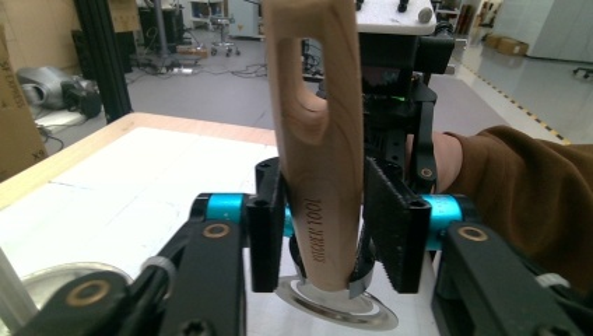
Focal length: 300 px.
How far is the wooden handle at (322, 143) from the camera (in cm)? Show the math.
True span ≈ 2.3 cm
Edges: (279, 147), (361, 140)
Apparent span = √((361 − 279)² + (147 − 140)²) = 82 px
Depth = focal length × true span ÷ apparent span = 300 × 2.3 ÷ 82 = 8.4 cm
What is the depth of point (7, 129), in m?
1.37
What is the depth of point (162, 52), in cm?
324.1
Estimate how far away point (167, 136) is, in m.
0.55
